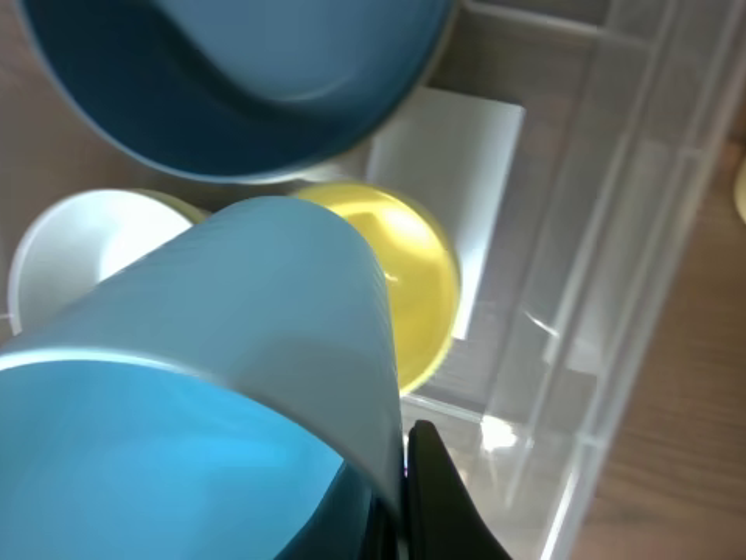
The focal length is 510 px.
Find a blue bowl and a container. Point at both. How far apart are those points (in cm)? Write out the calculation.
Blue bowl: at (233, 87), depth ≈ 24.9 cm
Container: at (623, 70), depth ≈ 24.3 cm
Offset across the image ≈ 19.1 cm
Depth offset = 24.9 − 24.3 = 0.6 cm
Distance = √(offset across the image² + depth offset²) = √(19.1² + 0.6²) = 19.1 cm
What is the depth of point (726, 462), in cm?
26.5
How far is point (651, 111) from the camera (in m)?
0.243
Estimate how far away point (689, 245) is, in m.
0.250
